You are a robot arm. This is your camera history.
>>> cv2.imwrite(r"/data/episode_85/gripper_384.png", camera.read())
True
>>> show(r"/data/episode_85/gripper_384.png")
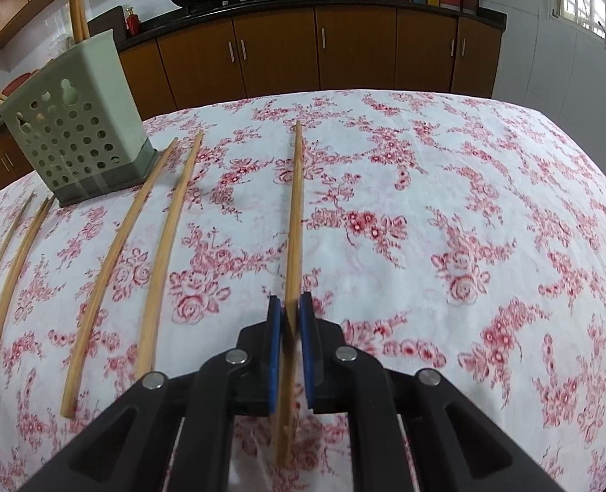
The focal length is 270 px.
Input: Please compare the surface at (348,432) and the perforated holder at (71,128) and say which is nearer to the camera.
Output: surface at (348,432)
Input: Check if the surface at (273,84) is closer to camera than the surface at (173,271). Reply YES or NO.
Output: NO
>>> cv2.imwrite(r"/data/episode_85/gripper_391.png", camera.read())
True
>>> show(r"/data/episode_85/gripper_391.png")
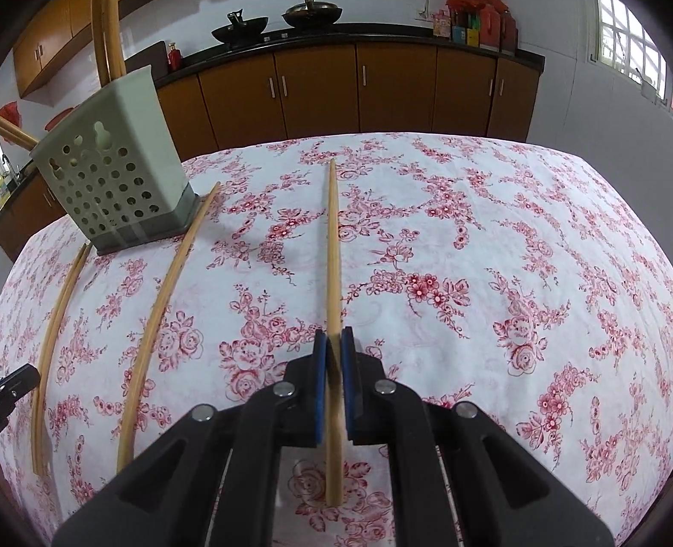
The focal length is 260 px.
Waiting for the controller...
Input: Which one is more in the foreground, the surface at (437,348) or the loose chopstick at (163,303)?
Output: surface at (437,348)
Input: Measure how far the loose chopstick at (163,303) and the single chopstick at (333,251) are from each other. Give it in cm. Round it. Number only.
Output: 12
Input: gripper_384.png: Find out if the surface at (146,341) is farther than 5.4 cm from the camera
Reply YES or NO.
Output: YES
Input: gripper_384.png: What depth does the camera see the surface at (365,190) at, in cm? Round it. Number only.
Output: 18
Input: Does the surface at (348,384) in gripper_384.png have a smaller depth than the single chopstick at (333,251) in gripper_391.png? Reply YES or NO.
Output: YES
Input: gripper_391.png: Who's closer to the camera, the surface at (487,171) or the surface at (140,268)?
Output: surface at (140,268)
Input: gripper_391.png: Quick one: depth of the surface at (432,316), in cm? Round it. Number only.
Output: 14
